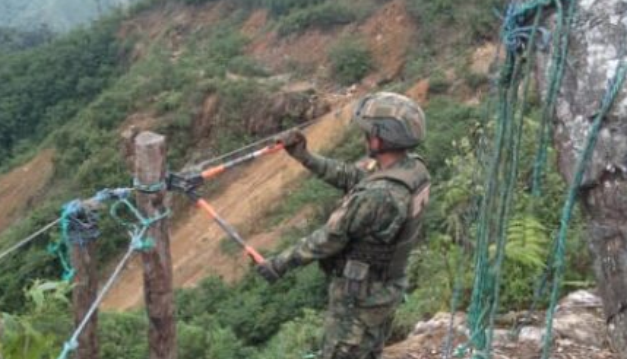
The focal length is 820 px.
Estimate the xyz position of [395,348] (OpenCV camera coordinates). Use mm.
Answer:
(578, 1194, 5784)

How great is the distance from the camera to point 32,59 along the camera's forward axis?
138 ft

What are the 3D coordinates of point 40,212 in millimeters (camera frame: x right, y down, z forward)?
(-7995, 962, 23864)

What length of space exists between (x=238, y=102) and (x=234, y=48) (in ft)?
31.7

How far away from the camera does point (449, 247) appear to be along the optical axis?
24.1 ft

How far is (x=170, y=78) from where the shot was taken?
29.8 metres

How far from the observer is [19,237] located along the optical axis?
72.8ft

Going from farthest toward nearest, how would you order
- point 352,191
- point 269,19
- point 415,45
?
point 269,19 → point 415,45 → point 352,191

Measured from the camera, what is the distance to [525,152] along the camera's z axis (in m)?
8.14

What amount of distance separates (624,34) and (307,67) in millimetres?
29144

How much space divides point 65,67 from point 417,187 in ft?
131

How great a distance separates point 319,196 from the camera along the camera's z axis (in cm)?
1689

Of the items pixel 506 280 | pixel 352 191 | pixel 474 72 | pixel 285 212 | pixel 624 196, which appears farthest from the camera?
pixel 474 72

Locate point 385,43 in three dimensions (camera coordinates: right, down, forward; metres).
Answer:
(2.59, -4.95, 29.99)

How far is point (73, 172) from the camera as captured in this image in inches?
1072

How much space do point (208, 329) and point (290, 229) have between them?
5531 mm

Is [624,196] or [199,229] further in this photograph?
[199,229]

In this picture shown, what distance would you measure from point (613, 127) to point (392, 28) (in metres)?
29.5

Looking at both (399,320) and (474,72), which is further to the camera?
(474,72)

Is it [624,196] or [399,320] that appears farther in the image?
[399,320]

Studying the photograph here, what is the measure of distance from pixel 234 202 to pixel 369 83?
8568mm

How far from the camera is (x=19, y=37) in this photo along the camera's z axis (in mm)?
65447

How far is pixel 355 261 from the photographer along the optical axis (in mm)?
3785
